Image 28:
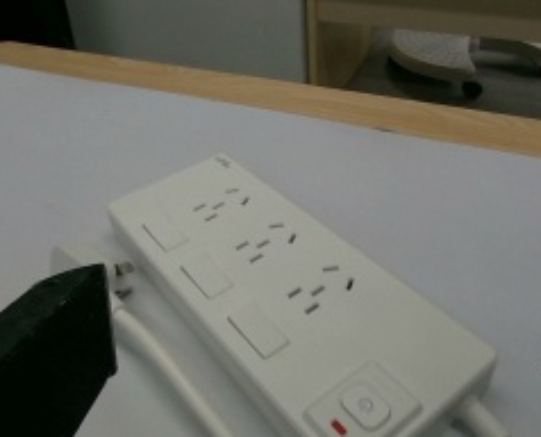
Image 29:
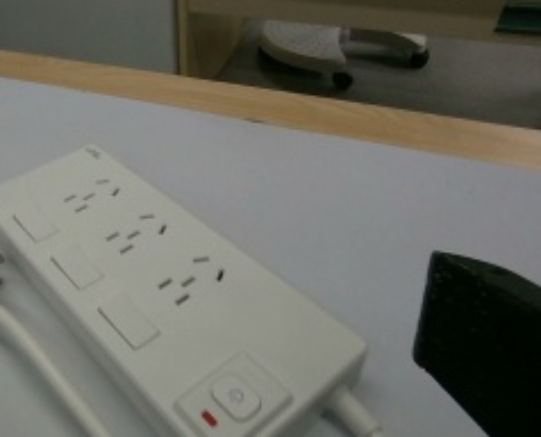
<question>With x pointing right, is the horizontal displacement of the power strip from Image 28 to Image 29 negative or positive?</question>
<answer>Negative</answer>
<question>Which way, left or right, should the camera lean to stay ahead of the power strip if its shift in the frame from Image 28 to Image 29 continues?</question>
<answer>Left</answer>
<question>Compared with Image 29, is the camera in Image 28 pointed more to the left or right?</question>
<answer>Left</answer>
